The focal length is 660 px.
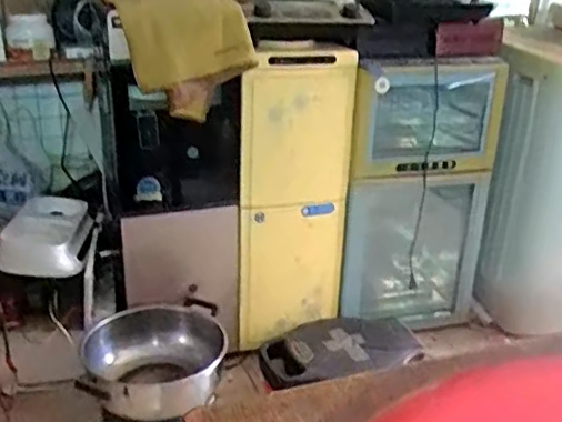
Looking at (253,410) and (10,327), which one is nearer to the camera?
(253,410)

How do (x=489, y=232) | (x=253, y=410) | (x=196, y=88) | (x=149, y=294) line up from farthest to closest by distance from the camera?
(x=489, y=232), (x=149, y=294), (x=196, y=88), (x=253, y=410)

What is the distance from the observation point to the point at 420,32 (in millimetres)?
1702

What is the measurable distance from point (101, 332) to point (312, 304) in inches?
24.08

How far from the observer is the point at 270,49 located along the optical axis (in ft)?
5.11

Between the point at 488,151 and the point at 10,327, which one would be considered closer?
the point at 10,327

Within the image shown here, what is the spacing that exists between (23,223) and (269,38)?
0.79m

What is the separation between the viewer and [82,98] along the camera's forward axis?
211.2 centimetres

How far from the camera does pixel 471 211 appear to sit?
192.3 centimetres

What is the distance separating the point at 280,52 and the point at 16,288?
88.5 centimetres

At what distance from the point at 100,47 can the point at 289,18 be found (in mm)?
529

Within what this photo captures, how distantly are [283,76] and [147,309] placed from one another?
0.69m

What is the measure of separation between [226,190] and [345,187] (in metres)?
0.33

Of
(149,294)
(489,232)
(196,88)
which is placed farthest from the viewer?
(489,232)

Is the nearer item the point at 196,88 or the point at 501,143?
the point at 196,88

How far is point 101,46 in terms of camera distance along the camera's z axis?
1.73 metres

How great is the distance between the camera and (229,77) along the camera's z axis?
154.2 cm

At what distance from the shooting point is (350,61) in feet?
5.28

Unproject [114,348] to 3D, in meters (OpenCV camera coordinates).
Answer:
(-0.418, 0.345, 1.648)

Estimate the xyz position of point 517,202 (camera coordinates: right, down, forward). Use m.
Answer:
(0.675, -0.024, 1.902)

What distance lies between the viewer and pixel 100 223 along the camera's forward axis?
1.97 metres

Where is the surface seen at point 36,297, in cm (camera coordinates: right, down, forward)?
(-62.7, 22.0, 167.6)

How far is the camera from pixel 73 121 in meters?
2.07
